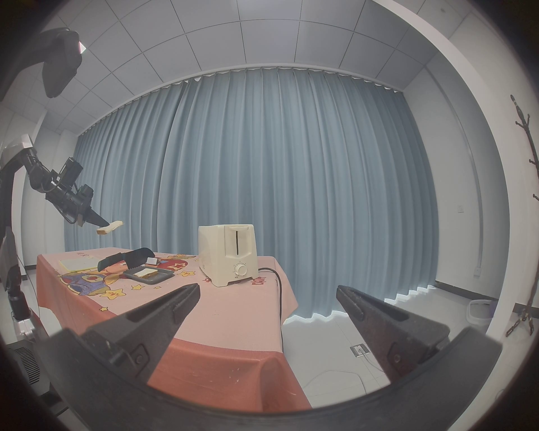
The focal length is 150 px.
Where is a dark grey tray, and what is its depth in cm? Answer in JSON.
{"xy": [167, 274], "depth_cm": 36.8}
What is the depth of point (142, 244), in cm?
122.3
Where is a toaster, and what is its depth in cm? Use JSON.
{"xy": [227, 247], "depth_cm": 36.5}
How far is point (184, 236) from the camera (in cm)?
125.2
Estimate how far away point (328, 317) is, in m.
1.191
